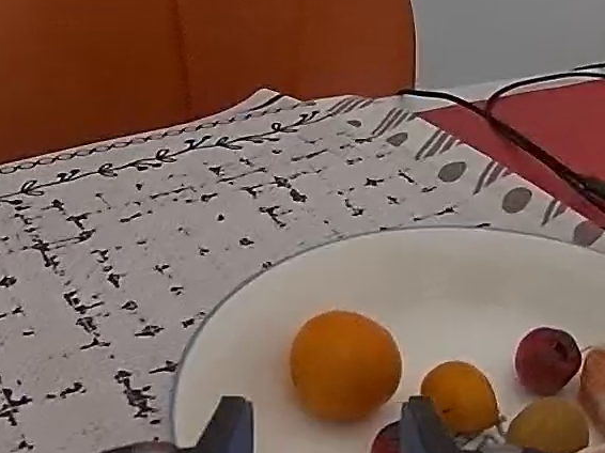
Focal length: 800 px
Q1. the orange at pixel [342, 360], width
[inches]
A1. 1.5

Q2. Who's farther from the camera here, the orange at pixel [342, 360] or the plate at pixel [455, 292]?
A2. plate

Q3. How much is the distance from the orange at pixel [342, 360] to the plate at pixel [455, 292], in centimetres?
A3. 7.3

